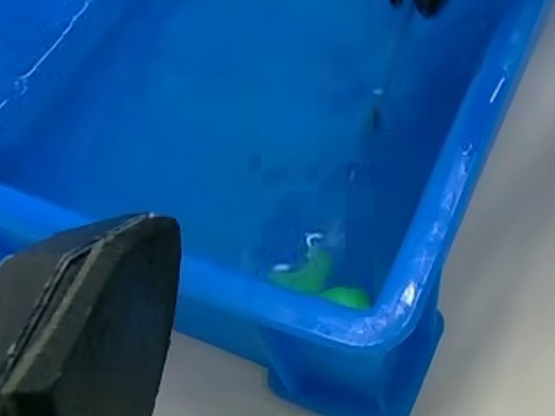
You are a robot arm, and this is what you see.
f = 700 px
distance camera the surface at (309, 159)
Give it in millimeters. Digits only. 264
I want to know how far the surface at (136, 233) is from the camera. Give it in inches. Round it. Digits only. 3
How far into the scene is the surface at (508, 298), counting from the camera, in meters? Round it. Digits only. 0.23
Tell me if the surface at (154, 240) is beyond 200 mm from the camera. no
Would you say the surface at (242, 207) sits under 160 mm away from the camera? no
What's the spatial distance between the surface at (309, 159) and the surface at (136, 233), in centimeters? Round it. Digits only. 18
